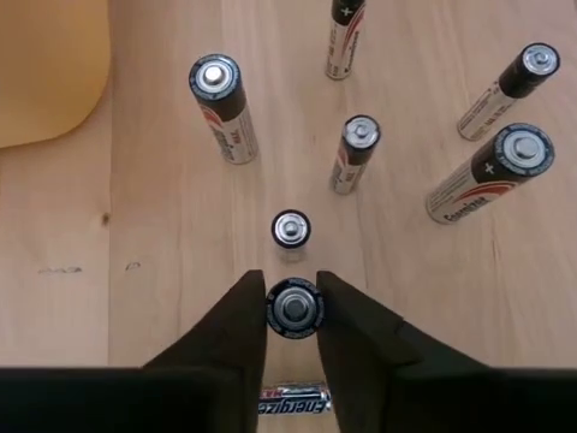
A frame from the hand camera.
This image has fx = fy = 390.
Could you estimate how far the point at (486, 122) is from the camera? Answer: 5.3 inches.
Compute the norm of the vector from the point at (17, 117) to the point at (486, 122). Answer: About 6.1 inches apart.
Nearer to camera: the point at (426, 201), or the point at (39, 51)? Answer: Looks like the point at (39, 51).
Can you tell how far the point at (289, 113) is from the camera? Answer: 5.9 inches or so.
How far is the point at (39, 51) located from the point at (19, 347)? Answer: I get 4.0 inches.
